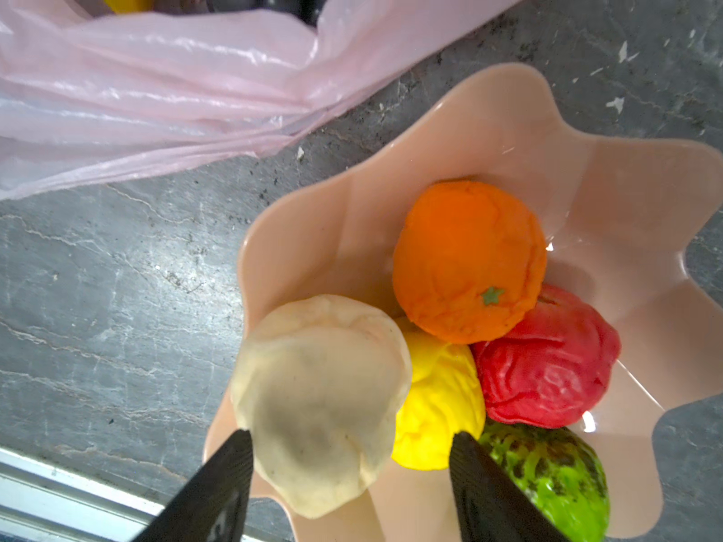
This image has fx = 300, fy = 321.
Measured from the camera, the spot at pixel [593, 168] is 13.7 centimetres away.
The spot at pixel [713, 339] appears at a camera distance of 15.6 centimetres.
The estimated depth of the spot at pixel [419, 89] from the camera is 16.4 centimetres.
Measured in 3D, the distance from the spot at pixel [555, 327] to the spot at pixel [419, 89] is 13.0 centimetres.
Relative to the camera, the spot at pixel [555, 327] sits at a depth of 14.0 centimetres.
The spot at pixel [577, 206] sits 15.5 centimetres from the camera.
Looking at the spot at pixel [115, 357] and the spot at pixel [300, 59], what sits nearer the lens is the spot at pixel [300, 59].
